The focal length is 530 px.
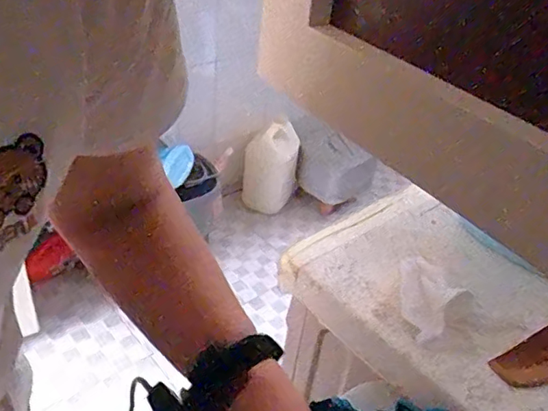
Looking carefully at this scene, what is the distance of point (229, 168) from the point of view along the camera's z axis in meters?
2.11

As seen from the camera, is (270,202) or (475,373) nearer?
(475,373)

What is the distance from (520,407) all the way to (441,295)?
0.13 m

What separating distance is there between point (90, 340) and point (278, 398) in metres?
1.32

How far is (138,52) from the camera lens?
0.826 feet

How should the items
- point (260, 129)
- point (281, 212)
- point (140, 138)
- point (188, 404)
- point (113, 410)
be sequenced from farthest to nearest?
point (281, 212)
point (260, 129)
point (113, 410)
point (188, 404)
point (140, 138)

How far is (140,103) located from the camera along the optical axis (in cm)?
28.0

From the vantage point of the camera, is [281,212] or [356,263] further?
[281,212]

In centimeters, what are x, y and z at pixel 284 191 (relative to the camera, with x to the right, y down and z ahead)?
(4.2, -5.5, 209.5)

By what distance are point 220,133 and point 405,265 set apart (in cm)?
152.2

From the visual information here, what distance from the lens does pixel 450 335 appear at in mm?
533

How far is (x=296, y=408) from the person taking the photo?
38.1 cm

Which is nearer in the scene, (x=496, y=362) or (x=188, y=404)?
(x=188, y=404)

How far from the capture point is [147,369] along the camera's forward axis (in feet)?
4.90

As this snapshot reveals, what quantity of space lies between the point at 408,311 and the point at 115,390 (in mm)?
1149

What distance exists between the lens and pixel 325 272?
0.60 metres

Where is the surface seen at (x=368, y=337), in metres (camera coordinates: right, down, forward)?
(0.098, 0.136, 0.548)

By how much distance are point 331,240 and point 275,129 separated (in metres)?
1.40

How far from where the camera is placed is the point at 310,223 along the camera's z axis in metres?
2.12

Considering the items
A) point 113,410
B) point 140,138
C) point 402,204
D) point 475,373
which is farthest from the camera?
point 113,410

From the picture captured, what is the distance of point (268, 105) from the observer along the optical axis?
1959 mm

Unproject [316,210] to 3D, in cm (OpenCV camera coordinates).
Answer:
(16.9, 2.0, 213.6)

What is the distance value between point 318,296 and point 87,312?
4.029 ft
